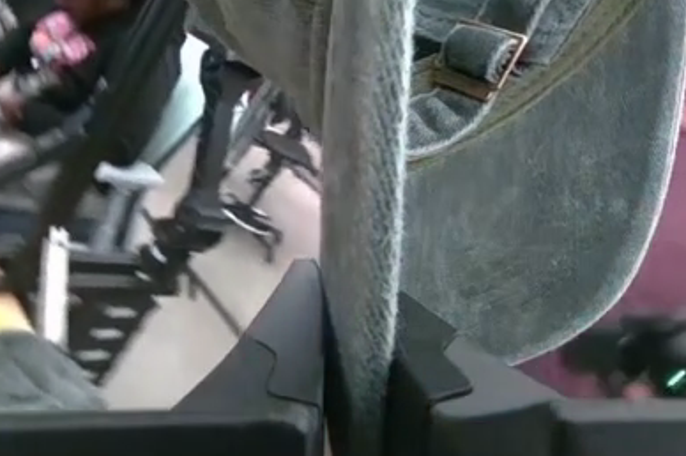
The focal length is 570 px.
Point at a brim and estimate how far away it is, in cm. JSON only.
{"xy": [552, 182], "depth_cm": 16.1}
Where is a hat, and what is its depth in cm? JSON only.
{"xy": [497, 179], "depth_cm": 16.0}
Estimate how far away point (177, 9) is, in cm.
63.8
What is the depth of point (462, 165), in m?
0.158
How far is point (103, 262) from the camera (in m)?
0.842
